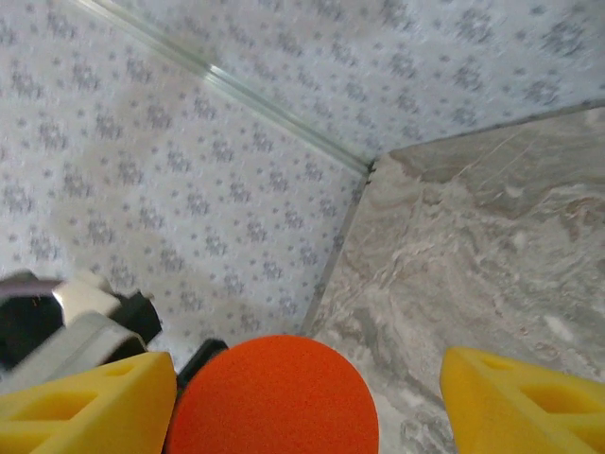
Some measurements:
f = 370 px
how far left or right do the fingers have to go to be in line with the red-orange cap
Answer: left by 0.8 centimetres
